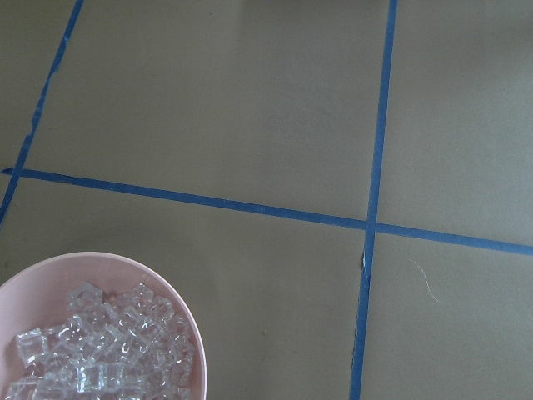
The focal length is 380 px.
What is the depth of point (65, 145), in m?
0.45
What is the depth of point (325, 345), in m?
0.38
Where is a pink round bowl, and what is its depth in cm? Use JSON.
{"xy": [34, 295], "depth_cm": 33.6}
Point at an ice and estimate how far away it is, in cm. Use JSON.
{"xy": [32, 347], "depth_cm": 34.4}
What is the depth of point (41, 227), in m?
0.42
